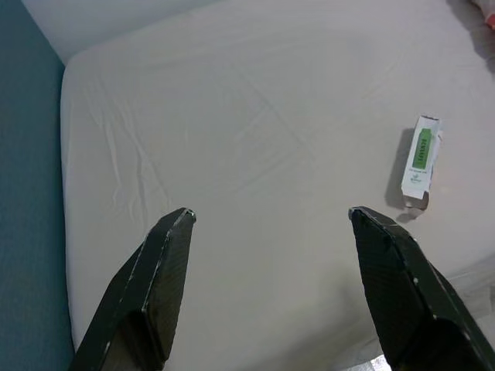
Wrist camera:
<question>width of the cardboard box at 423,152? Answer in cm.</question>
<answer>about 3.3 cm</answer>
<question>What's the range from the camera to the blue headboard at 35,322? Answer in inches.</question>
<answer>about 15.4 in</answer>
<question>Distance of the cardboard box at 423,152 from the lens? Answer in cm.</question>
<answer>about 44.2 cm</answer>
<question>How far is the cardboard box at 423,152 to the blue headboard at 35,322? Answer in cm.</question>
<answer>about 56.4 cm</answer>
